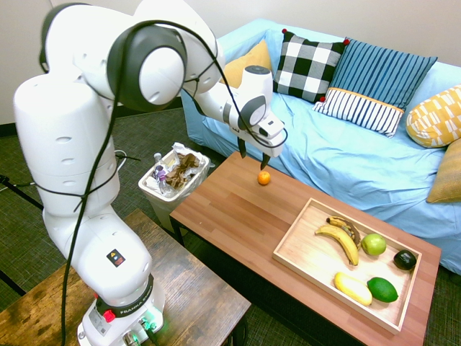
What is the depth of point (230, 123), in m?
0.738
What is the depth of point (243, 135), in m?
0.925
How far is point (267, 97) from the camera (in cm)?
77.3
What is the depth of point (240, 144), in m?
0.979
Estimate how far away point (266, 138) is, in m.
0.837
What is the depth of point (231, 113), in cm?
71.7
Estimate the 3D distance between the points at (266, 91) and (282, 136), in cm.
15.4
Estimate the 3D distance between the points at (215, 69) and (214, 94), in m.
0.233
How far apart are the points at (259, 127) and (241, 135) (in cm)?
12.2
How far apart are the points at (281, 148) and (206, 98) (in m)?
0.274
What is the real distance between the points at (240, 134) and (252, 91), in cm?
23.1
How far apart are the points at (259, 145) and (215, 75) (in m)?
0.409
